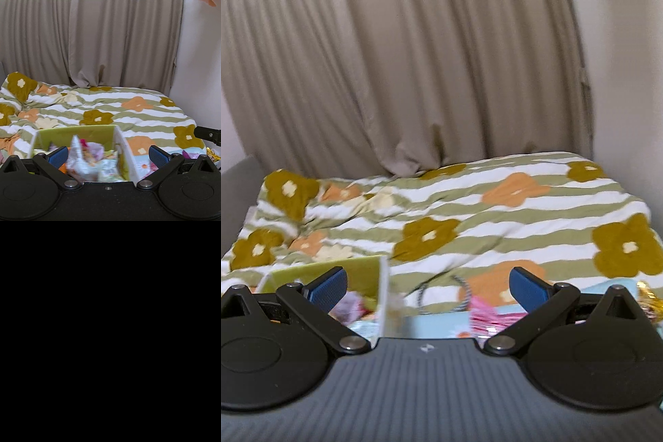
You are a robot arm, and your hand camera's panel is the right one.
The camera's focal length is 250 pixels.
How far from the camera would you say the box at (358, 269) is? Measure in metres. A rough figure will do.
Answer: approximately 0.39 m
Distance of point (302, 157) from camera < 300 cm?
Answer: yes
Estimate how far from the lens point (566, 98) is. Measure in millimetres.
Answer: approximately 1168 mm
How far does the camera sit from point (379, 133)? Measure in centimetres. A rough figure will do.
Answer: approximately 121 cm
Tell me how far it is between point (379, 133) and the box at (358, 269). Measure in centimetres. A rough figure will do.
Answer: approximately 99 cm
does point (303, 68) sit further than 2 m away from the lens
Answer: no
